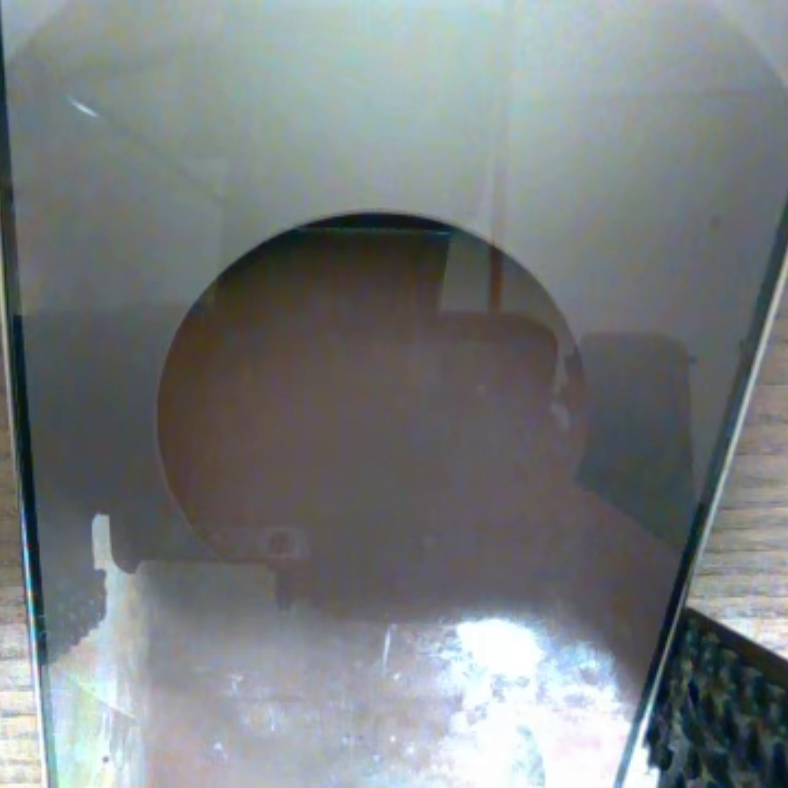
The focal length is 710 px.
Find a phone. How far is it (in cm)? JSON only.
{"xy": [397, 226], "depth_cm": 7.2}
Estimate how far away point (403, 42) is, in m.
0.07
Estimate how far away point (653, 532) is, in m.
0.08
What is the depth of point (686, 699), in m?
0.09
